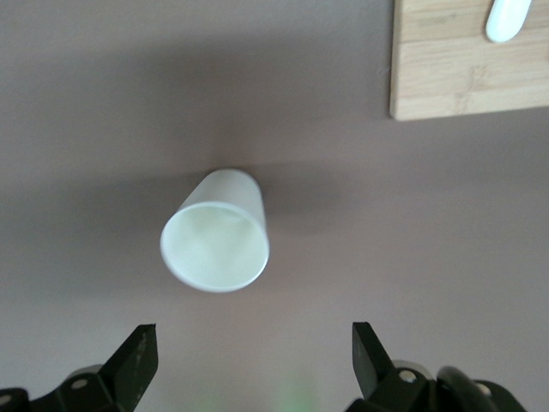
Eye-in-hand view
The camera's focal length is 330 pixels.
### I wonder if the spot at pixel 159,220 is further away from the camera than the spot at pixel 311,130.
yep

### What is the depth value of the spot at pixel 220,149?
about 28.1 cm

### Depth ordering question: the spot at pixel 61,233 in front of the spot at pixel 212,272 relative to the camera?
nope

### Is the spot at pixel 118,356 nearer the camera than the spot at pixel 257,390 is?
yep

